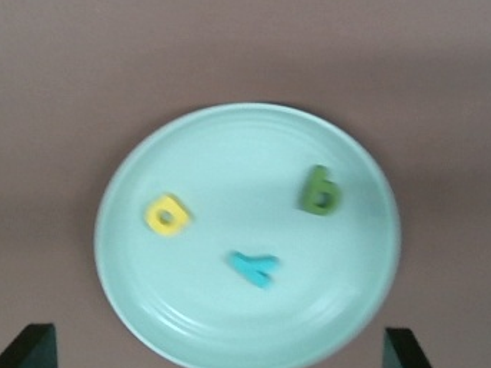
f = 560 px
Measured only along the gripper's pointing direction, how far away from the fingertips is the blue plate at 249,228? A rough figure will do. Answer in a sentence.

The remaining forward travel before the fingers are even with the blue plate at 249,228 is 22 cm.

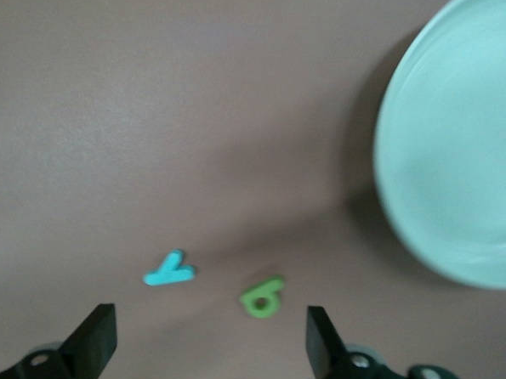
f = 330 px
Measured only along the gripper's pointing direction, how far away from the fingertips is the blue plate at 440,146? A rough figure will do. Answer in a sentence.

The remaining forward travel before the fingers are even with the blue plate at 440,146 is 7 cm.

